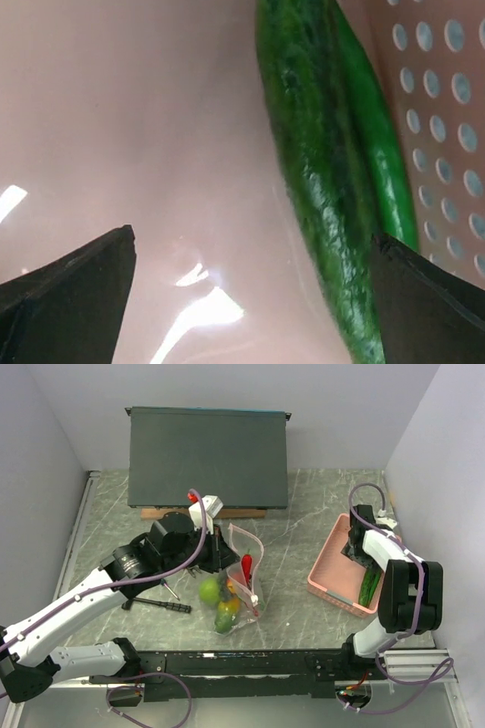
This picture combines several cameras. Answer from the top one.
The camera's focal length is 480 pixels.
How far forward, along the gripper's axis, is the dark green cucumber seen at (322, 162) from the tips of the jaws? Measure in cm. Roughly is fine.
2 centimetres.

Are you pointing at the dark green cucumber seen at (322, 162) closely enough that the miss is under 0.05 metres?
Yes.

